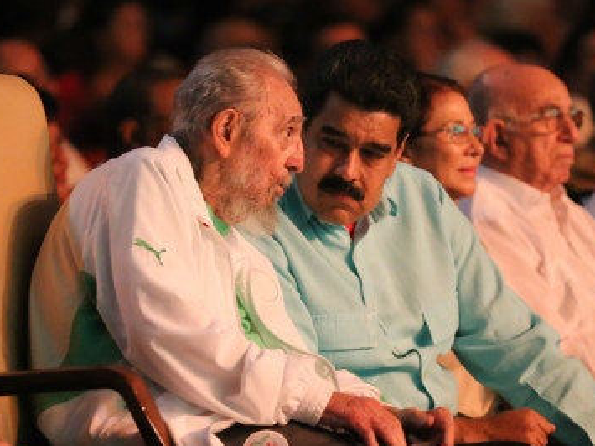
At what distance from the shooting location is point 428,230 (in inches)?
365

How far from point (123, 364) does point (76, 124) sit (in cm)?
723

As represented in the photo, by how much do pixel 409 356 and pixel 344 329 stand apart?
235mm

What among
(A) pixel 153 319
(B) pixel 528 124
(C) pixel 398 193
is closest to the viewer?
(A) pixel 153 319

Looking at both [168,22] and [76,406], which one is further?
[168,22]

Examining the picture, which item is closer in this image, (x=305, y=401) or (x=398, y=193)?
(x=305, y=401)

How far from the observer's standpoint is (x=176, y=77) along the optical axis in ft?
38.2

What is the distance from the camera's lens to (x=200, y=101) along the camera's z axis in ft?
26.8

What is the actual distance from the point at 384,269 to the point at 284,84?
86 cm

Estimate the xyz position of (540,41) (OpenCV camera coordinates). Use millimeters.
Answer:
(1183, -885, 19690)

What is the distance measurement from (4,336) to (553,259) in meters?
2.79

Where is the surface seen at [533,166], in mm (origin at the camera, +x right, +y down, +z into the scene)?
(641, -152, 10962)

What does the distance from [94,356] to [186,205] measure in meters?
0.36

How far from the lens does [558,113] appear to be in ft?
36.5

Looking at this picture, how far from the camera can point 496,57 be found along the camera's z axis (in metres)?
15.8

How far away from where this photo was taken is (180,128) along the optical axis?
8.21 metres

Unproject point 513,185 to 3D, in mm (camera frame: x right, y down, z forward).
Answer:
(582, -102, 10892)

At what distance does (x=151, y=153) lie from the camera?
7.91 meters

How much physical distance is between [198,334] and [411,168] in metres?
2.03

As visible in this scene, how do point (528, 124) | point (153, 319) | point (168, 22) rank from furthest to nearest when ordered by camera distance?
point (168, 22)
point (528, 124)
point (153, 319)

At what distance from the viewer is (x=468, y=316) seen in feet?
30.8

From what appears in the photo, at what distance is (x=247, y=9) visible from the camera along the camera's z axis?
1947cm

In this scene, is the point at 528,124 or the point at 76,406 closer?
the point at 76,406
